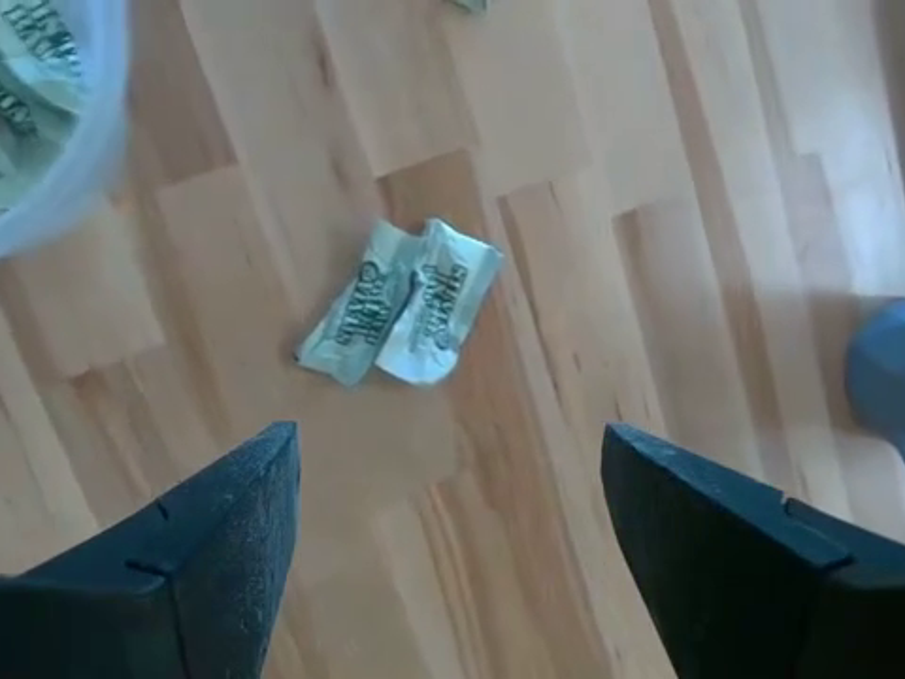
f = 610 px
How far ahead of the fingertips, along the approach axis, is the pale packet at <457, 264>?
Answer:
Something like 13.1 centimeters.
